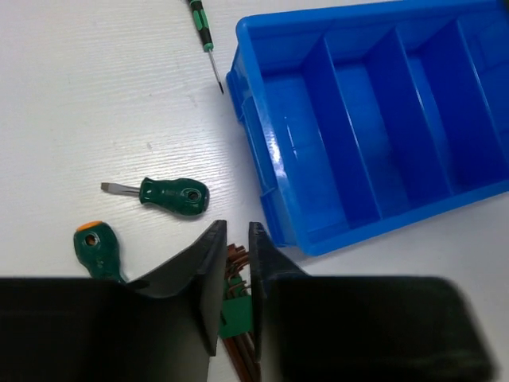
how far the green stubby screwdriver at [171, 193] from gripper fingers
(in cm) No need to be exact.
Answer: 14
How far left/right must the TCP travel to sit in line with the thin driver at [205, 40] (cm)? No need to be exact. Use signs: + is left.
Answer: 4
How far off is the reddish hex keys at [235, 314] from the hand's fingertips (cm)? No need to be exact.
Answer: 16
